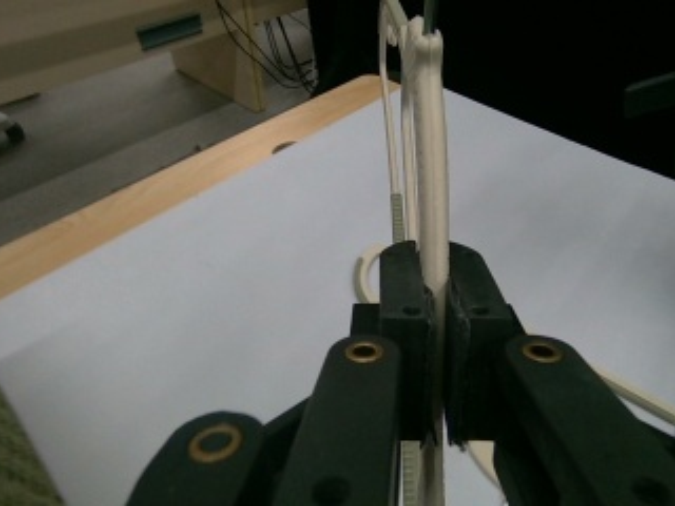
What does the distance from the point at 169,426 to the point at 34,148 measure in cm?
167.8

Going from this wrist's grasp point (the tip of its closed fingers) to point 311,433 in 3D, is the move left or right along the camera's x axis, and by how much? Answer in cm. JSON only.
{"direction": "left", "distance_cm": 2.3}

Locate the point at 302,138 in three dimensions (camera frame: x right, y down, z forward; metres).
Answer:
(-0.045, -0.153, 0.617)

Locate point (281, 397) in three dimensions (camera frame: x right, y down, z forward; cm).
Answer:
(-4.0, 10.6, 34.0)

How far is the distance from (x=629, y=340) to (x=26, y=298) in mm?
512

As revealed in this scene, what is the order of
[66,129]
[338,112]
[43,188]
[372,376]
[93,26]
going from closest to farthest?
1. [372,376]
2. [338,112]
3. [93,26]
4. [43,188]
5. [66,129]

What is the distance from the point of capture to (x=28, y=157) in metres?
1.623

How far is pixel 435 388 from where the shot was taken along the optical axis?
0.086 metres

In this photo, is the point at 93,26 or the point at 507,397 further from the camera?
the point at 93,26

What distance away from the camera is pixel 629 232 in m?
0.446

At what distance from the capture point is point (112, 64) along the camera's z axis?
1.391 m

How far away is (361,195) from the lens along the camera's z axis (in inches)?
19.75

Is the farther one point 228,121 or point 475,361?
point 228,121

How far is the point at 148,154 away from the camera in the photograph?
1.624m

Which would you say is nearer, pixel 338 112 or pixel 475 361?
pixel 475 361

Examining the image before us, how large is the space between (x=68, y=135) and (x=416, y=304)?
1.939 meters

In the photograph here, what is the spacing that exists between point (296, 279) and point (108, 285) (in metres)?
0.164

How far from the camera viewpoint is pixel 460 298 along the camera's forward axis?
81 mm

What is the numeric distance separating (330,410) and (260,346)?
32.3 centimetres

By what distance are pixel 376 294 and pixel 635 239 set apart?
0.907 feet

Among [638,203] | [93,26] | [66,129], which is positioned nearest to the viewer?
[638,203]

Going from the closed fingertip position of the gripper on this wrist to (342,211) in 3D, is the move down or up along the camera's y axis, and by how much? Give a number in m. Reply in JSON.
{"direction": "up", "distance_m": 0.051}

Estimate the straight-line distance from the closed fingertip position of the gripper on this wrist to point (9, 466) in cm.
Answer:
25.9

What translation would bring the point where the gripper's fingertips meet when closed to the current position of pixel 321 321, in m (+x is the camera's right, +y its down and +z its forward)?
(-0.032, 0.050, 0.275)

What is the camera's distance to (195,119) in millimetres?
1785

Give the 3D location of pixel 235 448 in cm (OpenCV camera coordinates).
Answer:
(-1.2, 2.4, 5.6)

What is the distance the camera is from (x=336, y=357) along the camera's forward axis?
7.0 centimetres
